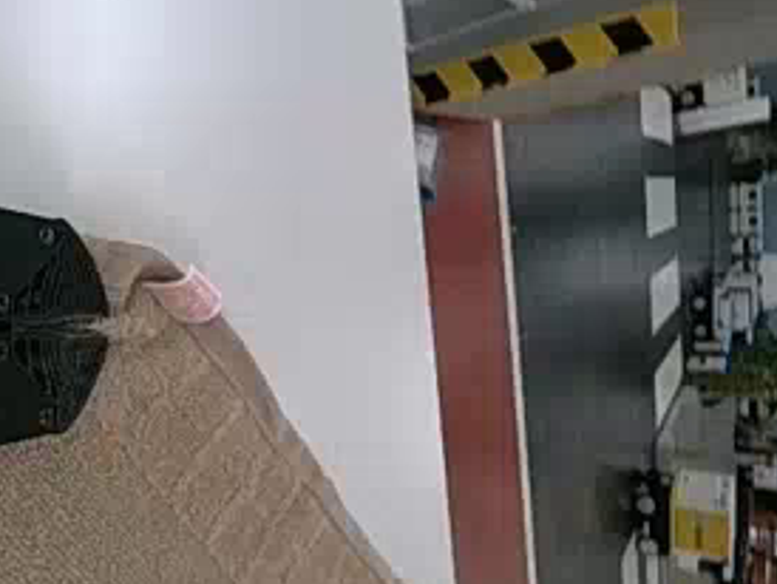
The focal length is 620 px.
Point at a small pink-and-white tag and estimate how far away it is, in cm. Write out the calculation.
Pixel: (188, 296)
Endpoints: (170, 311), (206, 275)
Span in the image = √((206 − 170)² + (311 − 275)²) = 51 px
Actual span ≈ 2.1 cm
Distance = focal length × actual span ÷ span in the image = 620 × 2.1 ÷ 51 = 25.5 cm
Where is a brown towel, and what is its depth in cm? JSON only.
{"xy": [143, 540], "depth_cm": 24.2}
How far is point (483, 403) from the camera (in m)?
2.560
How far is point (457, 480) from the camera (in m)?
2.345
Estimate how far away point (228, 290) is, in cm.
27.7
